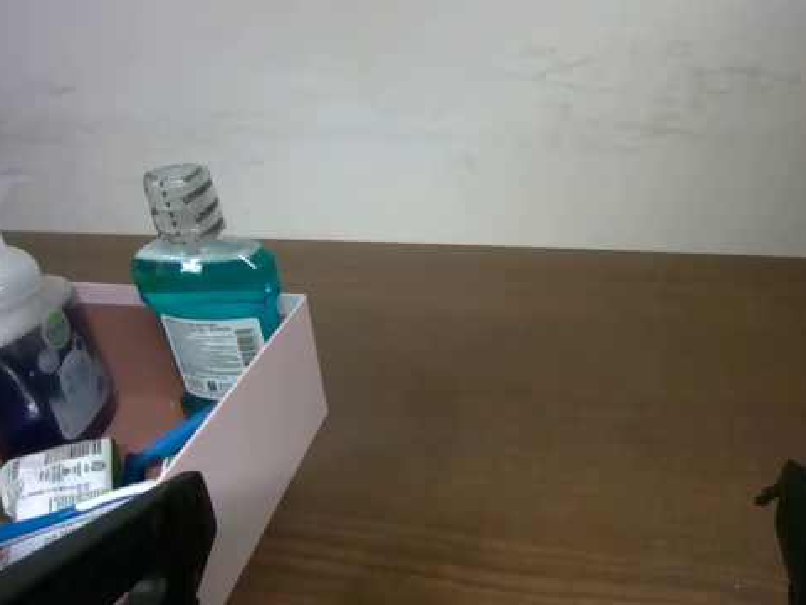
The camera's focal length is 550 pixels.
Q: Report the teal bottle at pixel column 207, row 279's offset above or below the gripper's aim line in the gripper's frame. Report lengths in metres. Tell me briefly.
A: It's 0.036 m down in the gripper's frame.
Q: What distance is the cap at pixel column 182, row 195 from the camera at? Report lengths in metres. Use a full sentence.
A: The camera is 0.267 m from the cap at pixel column 182, row 195.
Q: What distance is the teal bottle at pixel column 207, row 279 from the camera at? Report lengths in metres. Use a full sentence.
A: The camera is 0.281 m from the teal bottle at pixel column 207, row 279.
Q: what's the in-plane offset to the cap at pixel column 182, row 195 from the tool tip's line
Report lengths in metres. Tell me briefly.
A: Correction is 0.145 m left and 0.007 m up.
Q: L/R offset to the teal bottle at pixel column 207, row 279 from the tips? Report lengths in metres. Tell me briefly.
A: Looks like 0.139 m left.
